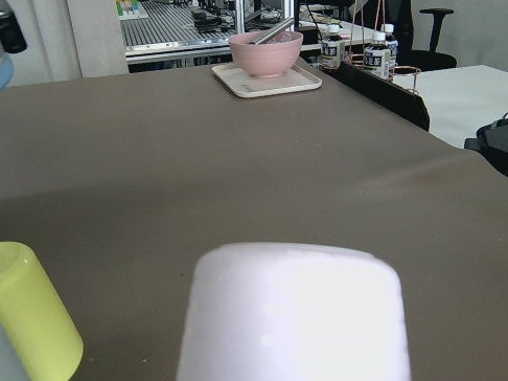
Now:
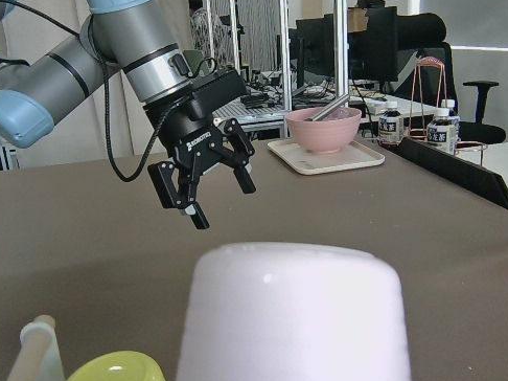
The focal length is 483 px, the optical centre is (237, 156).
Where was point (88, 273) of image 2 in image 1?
[19, 190]
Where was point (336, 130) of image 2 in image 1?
[277, 54]
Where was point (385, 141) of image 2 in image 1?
[326, 66]
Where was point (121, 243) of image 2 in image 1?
[55, 162]
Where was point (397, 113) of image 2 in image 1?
[338, 37]
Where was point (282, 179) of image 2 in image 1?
[221, 102]
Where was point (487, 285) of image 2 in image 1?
[387, 195]
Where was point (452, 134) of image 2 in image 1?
[387, 59]
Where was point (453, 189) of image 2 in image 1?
[379, 111]
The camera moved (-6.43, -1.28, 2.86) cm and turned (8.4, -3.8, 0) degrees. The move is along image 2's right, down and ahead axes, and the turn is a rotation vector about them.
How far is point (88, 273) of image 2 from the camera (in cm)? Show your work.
In image 1: (19, 190)
Lens distortion: small
With the camera's turn undone = (19, 190) rotated by (-8.4, 3.8, 0) degrees = (52, 261)
Disparity in x = 52 - 88 = -36 px
Pixels from centre = 52 - 237 = -185 px
Depth = (focal length · move right - pixels from centre · move ahead) / disparity = (483 · (-6.43) - (-185) · 2.86) / (-36) = (-3105.69 - (-529.1)) / (-36) = -2576.59 / (-36) = 71.6 cm
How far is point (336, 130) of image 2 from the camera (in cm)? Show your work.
In image 1: (277, 54)
Lens distortion: small
With the camera's turn undone = (277, 54) rotated by (-8.4, 3.8, 0) degrees = (308, 126)
Disparity in x = 308 - 336 = -28 px
Pixels from centre = 308 - 237 = 71 px
Depth = (focal length · move right - pixels from centre · move ahead) / disparity = (483 · (-6.43) - 71 · 2.86) / (-28) = (-3105.69 - 203.06) / (-28) = -3308.75 / (-28) = 118.2 cm
